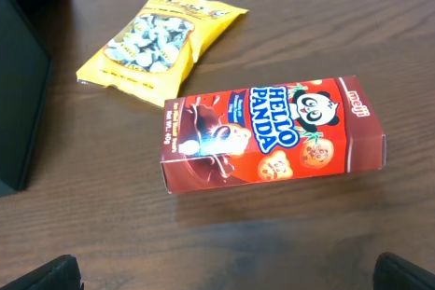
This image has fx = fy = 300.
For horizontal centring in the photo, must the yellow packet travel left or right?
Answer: Right.
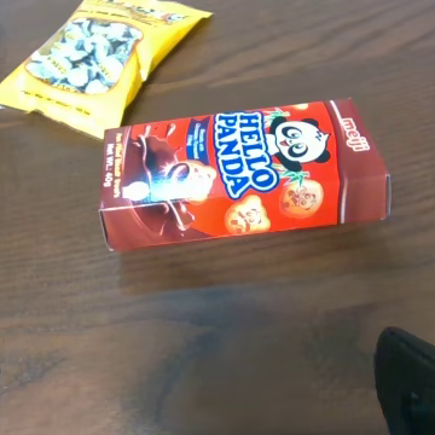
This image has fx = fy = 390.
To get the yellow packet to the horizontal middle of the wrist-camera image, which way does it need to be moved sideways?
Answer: Right.
